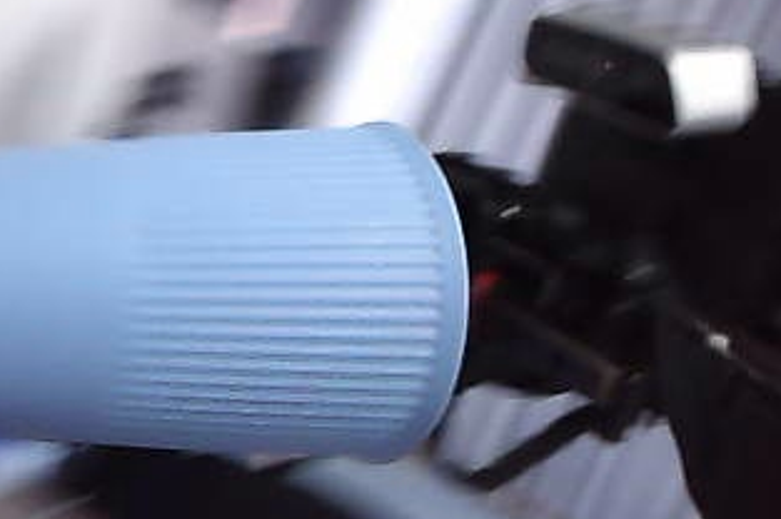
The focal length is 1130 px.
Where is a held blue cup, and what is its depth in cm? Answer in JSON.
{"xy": [190, 288], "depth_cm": 23.9}
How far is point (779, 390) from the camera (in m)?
0.108
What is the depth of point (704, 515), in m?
0.122
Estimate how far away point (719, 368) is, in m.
0.116
